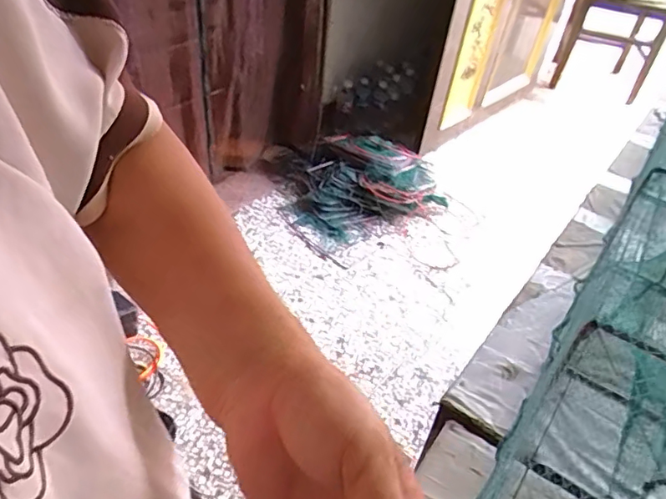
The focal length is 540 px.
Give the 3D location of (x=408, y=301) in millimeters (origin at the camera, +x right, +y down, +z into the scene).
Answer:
(221, 153, 1597)

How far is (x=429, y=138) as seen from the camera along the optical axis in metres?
2.195

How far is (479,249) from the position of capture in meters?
1.871

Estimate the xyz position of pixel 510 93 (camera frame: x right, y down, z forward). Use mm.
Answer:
(792, -700, 2432)

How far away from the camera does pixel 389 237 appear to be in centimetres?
179.0

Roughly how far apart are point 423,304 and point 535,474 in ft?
3.507

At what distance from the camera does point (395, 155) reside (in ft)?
6.153

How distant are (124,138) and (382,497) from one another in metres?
0.218

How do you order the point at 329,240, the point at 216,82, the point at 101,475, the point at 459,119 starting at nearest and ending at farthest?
the point at 101,475, the point at 216,82, the point at 329,240, the point at 459,119

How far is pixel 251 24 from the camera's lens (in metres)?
1.541

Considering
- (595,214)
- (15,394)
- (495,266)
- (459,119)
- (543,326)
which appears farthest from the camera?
(459,119)

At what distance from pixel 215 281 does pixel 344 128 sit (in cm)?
200.3

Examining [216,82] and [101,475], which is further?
[216,82]

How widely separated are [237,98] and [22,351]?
1.551 metres

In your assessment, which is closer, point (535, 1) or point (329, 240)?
point (329, 240)

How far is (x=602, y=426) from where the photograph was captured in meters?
0.587

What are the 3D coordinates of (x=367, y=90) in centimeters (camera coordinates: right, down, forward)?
(13.0, -60.5, 206.7)

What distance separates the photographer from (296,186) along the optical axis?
1853 millimetres

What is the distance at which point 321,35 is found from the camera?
173.5cm

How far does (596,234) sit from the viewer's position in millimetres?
845

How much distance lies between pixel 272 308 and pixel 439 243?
158.6cm

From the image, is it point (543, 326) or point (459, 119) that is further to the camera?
point (459, 119)
